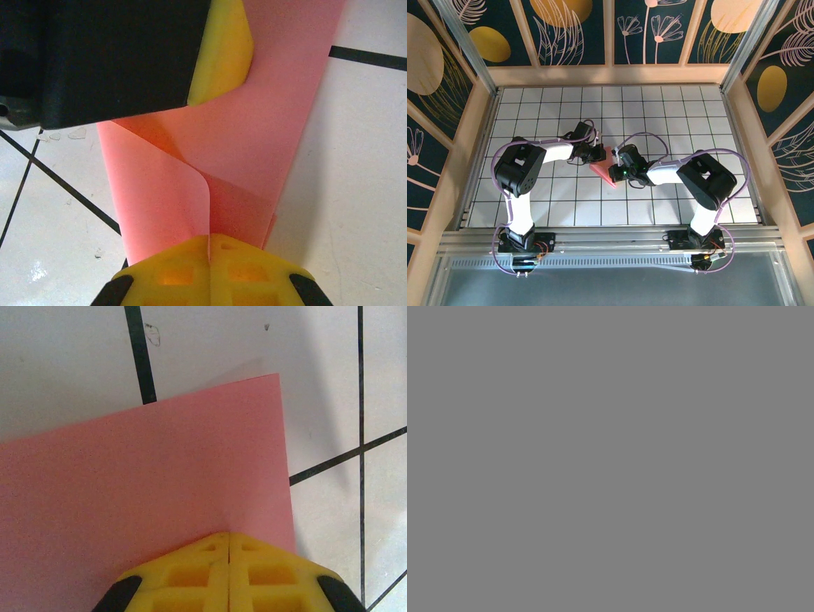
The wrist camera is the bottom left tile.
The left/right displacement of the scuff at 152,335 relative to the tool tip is 20 millimeters left.
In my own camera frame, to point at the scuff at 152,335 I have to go up.
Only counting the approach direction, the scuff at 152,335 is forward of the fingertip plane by 8 millimeters.
